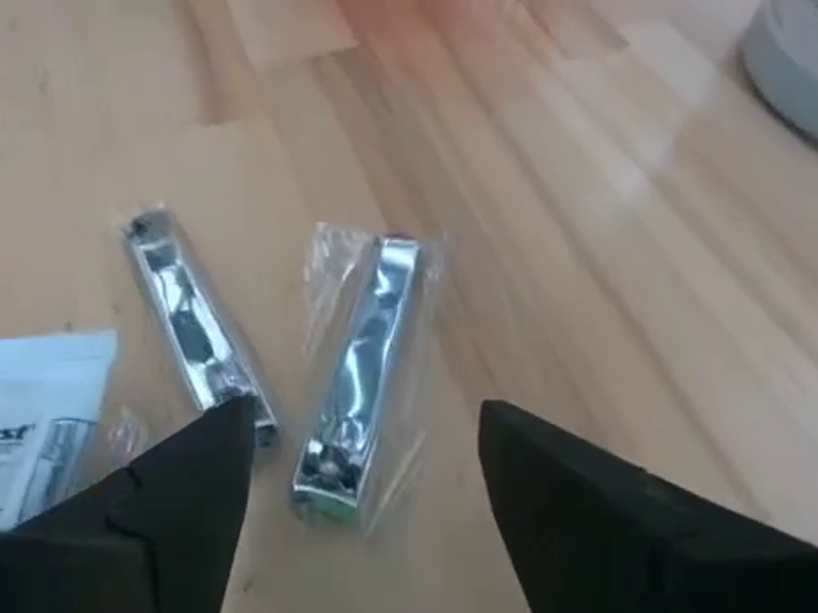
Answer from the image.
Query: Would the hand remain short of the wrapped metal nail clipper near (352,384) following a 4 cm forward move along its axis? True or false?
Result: False.
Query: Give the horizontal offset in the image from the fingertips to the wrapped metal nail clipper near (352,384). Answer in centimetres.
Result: Left: 0.5 cm.
